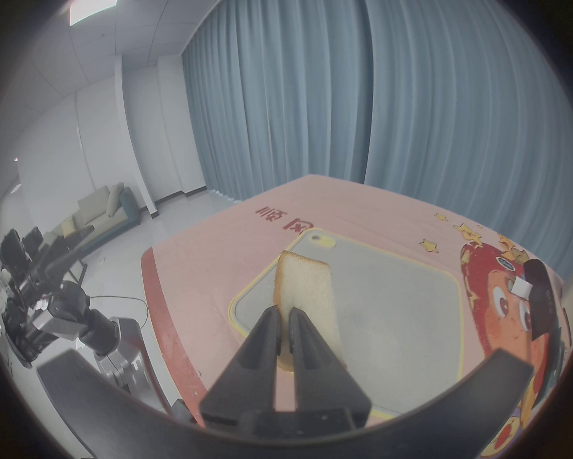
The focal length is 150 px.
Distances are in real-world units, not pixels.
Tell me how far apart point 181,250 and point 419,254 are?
40.9 cm

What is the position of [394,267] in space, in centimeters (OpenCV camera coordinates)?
(15.1, 5.3, 18.5)

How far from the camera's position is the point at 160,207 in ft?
8.236

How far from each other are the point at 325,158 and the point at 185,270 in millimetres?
1066

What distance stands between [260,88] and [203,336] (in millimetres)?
1637

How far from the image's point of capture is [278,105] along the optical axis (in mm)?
1061

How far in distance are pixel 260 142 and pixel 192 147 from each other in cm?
199.1

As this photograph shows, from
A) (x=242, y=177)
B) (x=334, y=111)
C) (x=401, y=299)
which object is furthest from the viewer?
(x=242, y=177)

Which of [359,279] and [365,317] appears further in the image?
[359,279]

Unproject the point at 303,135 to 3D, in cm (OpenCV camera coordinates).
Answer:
(13.2, -70.2, 105.7)

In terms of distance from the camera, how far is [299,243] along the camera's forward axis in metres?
0.245

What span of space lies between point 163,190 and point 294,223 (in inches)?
134.26

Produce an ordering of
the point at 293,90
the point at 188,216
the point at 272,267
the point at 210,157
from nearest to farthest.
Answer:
the point at 272,267 < the point at 293,90 < the point at 188,216 < the point at 210,157

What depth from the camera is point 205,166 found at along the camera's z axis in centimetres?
256.4

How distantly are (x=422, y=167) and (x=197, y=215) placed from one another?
2.474 metres

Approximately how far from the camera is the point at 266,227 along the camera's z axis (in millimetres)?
293

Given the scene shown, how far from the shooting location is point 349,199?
1.221 feet

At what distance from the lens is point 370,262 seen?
198 millimetres

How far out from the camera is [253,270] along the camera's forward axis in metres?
0.208

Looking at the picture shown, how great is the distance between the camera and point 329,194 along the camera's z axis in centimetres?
40.5

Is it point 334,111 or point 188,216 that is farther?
point 188,216

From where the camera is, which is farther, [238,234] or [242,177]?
[242,177]

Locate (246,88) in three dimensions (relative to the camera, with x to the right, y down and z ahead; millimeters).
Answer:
(-383, -1354, 1142)
